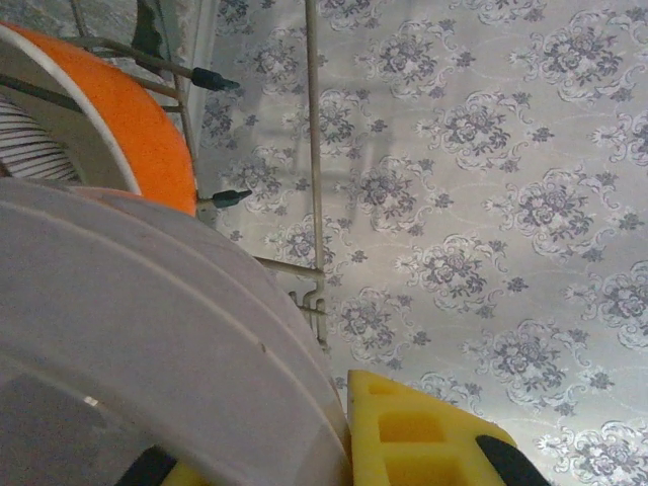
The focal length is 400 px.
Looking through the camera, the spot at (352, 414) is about 7.0 centimeters away.
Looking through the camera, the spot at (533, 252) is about 30.0 centimeters away.
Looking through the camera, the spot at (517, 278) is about 30.4 centimeters away.
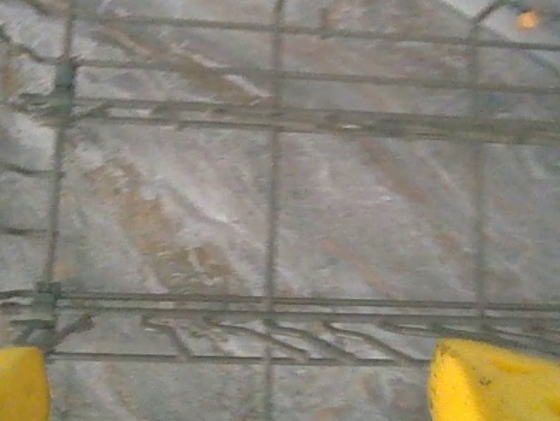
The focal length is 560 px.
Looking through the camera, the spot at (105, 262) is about 30.1 centimeters away.
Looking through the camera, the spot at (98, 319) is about 29.8 centimeters away.
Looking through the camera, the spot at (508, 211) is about 34.2 centimeters away.
